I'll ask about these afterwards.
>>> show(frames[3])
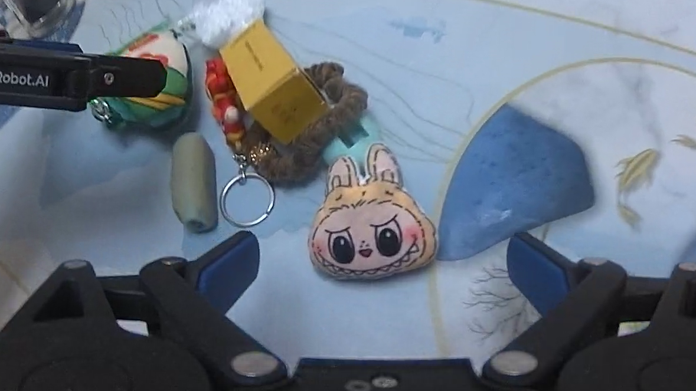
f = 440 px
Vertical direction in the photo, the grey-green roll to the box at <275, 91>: up.
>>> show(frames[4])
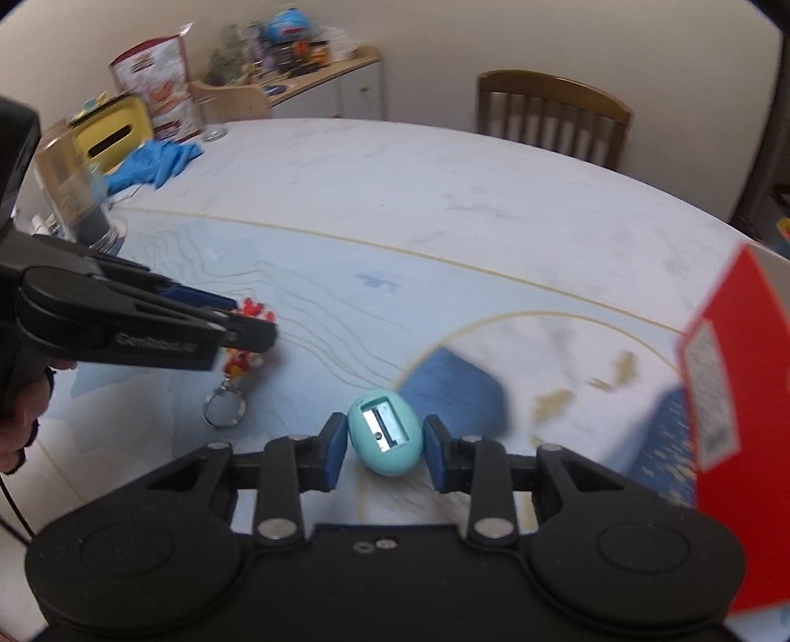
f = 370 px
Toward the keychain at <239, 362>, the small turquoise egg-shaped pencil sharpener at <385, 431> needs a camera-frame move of 8.9 cm left, 2.0 cm up and 7.9 cm forward.
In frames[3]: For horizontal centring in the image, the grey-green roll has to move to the right.
